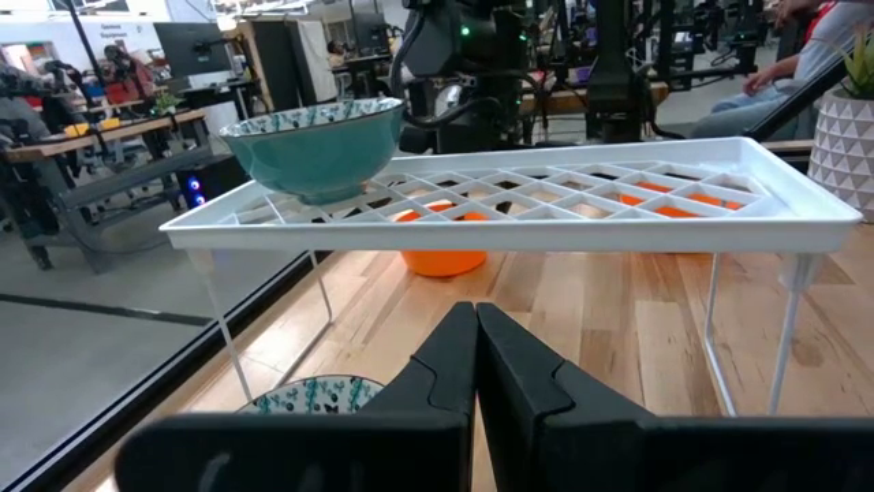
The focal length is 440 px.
> Say whether the arm needs to shift left or right to align with the tray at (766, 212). Reply in plain English.
Right, I think.
> left/right + up/down from the gripper axis to the patterned mini bowl at (314, 149)
Reply in plain English.
Needs 0.084 metres to the left and 0.022 metres up to point at the patterned mini bowl at (314, 149).
> So how far away from us is the patterned mini bowl at (314, 149) in this picture? Reply in plain English.
Close to 0.257 metres.
> With respect to the gripper, is the orange bowl at (432, 264) located on the left or on the right? Reply in plain English.
Left, I think.
> Camera-to-tray range? Reply in plain English.
It's roughly 0.188 metres from the lens.
